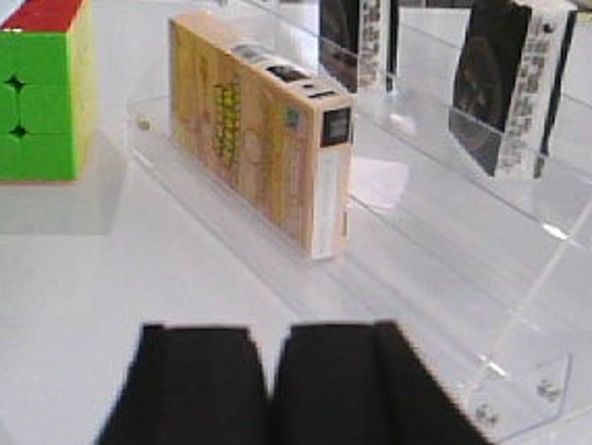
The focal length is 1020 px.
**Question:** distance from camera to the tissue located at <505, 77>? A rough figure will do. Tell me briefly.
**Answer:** Around 418mm.

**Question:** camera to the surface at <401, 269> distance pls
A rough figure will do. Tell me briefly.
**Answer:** 513mm or so.

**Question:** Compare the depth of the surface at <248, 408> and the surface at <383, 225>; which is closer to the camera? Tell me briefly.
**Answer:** Pretty sure it's the surface at <248, 408>.

